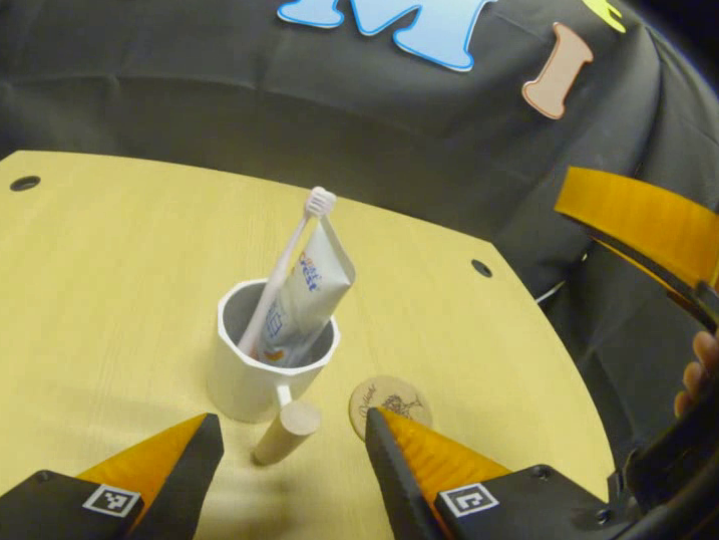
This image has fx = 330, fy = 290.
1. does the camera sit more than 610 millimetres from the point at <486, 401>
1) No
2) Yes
1)
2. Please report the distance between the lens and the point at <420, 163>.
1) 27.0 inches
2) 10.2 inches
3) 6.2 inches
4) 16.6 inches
1)
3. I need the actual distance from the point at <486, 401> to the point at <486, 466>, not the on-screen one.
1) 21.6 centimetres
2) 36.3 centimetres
2)
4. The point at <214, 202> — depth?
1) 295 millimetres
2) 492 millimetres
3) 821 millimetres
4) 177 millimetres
2)
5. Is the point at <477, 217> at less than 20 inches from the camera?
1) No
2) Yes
1)
